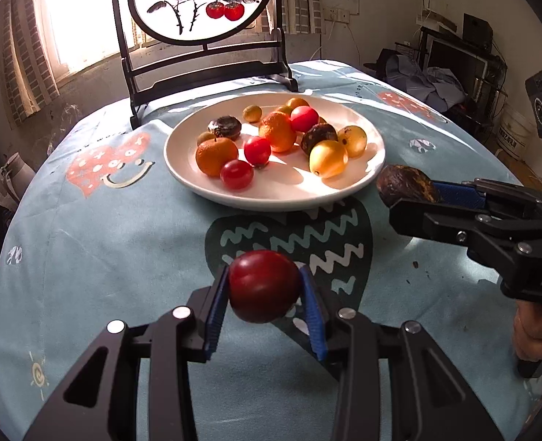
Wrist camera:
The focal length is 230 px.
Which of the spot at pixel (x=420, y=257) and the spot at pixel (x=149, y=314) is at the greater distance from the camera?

the spot at pixel (x=420, y=257)

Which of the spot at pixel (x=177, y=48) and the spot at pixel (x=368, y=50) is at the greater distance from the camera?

the spot at pixel (x=368, y=50)

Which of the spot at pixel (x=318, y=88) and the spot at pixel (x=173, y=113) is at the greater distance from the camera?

the spot at pixel (x=318, y=88)

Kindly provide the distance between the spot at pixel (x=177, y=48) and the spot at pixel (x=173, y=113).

749 mm

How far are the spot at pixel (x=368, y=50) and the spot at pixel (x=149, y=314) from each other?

1571 mm

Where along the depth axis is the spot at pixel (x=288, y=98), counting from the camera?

326 mm

